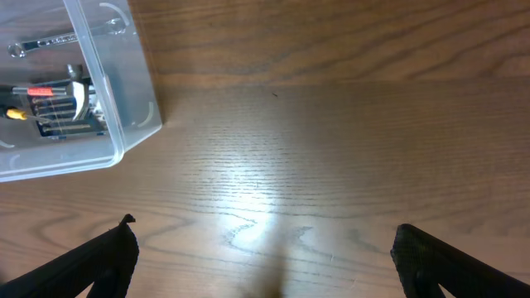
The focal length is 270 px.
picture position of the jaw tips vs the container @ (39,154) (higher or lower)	Lower
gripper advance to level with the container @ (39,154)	24.8 cm
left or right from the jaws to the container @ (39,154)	Left
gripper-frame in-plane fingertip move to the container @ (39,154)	30.2 cm left and 8.5 cm down
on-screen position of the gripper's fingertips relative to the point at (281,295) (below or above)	Above
